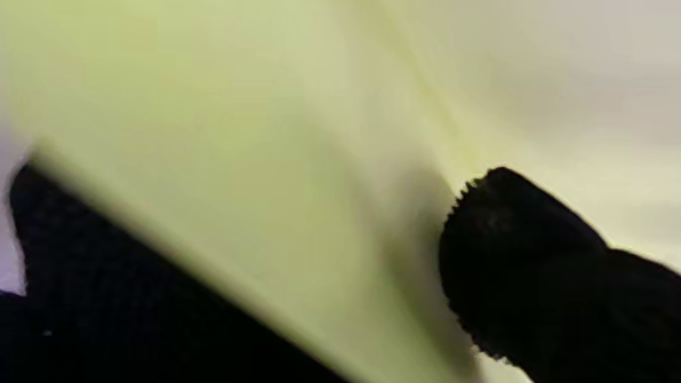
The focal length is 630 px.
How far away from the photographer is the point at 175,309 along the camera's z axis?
85 mm

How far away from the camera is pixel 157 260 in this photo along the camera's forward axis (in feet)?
0.286

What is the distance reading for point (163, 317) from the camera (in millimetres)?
85

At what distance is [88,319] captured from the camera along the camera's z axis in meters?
0.084

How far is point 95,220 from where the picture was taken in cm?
8.7
